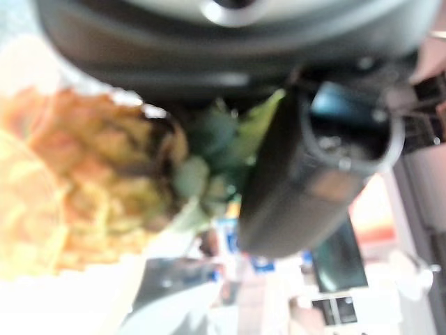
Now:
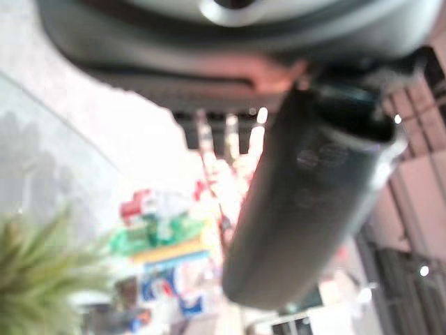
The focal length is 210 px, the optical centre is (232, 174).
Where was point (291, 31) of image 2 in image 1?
on the gripper
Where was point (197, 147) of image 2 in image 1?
moved
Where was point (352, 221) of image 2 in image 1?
on the gripper
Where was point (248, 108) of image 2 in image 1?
moved
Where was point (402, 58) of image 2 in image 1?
on the gripper
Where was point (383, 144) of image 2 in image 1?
on the gripper
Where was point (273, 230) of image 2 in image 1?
on the gripper
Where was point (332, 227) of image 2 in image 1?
on the gripper
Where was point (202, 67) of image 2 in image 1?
moved
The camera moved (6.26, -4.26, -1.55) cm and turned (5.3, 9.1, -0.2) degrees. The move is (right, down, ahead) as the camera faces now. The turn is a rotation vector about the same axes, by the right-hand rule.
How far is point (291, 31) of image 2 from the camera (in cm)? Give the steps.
Match in image 1: it moves with the camera, so can't triangulate
Estimated depth ≈ 4.5 cm
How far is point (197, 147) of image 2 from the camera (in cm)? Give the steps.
Match in image 1: it moved, so can't triangulate
Estimated depth ≈ 11.9 cm
